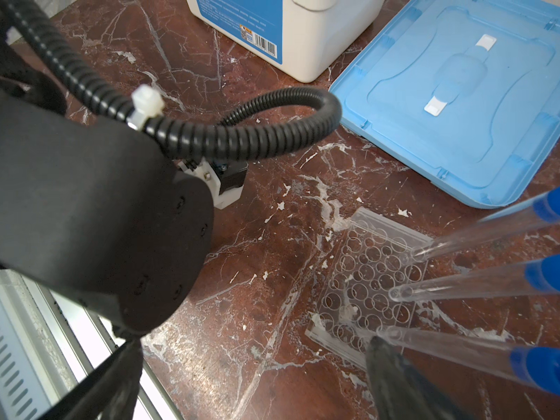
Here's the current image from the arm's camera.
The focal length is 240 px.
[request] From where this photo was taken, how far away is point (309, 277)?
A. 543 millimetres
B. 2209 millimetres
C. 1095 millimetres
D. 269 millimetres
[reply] D.
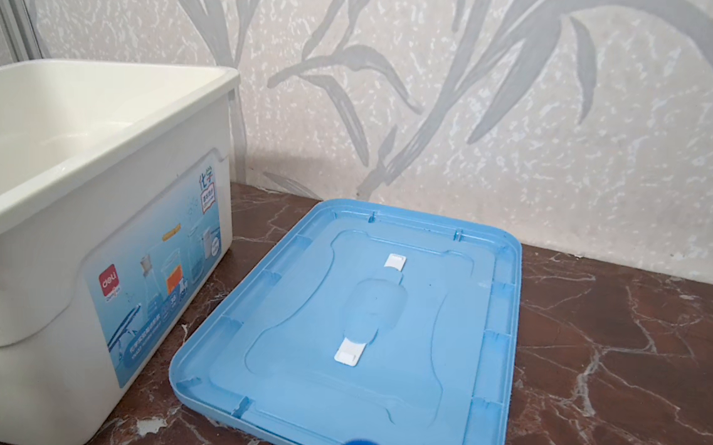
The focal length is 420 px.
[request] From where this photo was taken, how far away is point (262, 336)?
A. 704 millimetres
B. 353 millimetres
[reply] B.
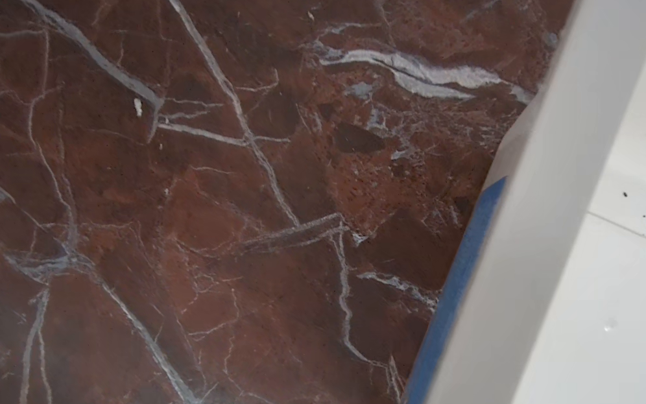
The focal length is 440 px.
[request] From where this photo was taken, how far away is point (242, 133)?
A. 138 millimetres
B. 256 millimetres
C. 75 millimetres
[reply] B.
